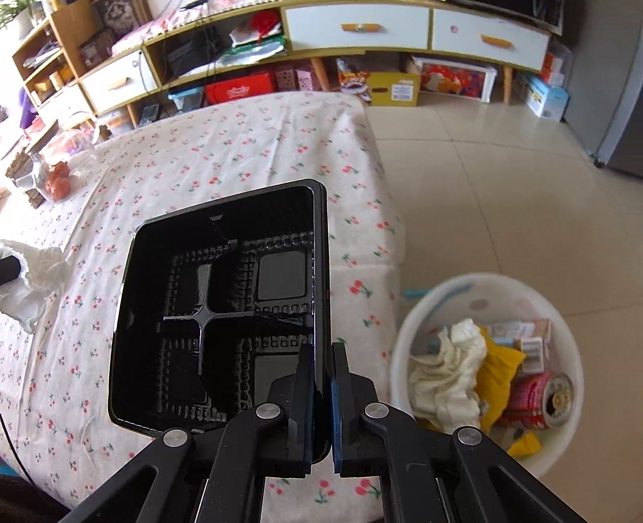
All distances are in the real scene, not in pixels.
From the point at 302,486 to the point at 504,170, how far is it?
0.842m

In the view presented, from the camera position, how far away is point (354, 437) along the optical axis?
66 mm

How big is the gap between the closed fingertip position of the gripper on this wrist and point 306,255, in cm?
5.0

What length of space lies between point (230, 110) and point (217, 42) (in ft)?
2.341

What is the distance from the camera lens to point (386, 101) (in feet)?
2.645

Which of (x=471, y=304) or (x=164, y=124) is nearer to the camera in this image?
(x=471, y=304)

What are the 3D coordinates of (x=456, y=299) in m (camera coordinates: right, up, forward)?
(0.121, -0.026, 0.222)

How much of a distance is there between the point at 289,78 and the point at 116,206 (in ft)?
2.724

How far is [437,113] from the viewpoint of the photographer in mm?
799

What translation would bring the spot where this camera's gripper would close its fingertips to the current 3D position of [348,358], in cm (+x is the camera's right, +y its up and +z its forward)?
(1.9, -2.4, 5.4)

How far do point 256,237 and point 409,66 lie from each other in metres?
0.995

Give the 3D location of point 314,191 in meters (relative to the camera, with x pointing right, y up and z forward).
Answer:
(-0.002, 0.038, 0.133)

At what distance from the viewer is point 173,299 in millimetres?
151

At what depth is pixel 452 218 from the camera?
0.557m

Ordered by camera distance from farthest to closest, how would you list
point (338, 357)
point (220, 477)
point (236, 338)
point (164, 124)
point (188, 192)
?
1. point (164, 124)
2. point (188, 192)
3. point (236, 338)
4. point (338, 357)
5. point (220, 477)

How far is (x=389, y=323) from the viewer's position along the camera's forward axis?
0.637ft

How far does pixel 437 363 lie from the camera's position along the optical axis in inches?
7.14

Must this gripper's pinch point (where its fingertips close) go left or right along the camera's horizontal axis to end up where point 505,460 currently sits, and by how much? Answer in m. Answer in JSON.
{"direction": "right", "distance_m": 0.046}

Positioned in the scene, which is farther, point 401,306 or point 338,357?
point 401,306

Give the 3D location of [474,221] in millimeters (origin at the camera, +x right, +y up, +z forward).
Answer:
(348, 106, 548)

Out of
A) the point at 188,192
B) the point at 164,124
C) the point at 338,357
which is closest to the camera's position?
the point at 338,357

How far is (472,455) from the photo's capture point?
0.051 metres

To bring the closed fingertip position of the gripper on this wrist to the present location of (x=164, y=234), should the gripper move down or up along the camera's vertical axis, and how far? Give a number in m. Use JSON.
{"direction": "up", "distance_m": 0.058}

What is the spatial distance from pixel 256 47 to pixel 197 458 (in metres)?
0.967

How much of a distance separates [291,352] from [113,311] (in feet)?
0.775

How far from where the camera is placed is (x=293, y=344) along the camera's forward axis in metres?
0.132

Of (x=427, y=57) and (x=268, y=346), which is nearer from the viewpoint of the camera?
(x=268, y=346)
